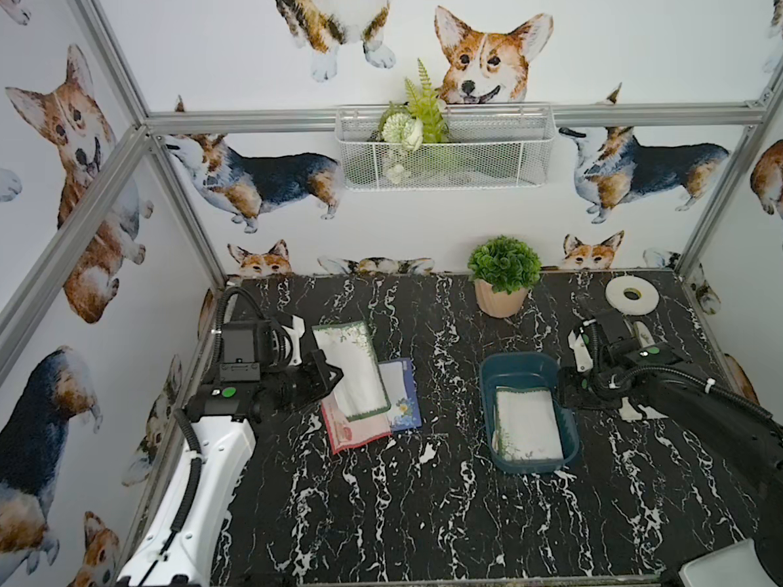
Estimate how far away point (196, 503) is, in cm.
46.0
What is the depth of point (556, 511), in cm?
86.4
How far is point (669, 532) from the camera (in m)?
0.843
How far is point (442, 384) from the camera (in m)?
1.035
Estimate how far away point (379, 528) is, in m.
0.848
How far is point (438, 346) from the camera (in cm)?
110.1
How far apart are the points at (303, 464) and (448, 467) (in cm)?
27.4
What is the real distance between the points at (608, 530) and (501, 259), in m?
0.545
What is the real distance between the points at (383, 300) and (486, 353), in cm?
28.8
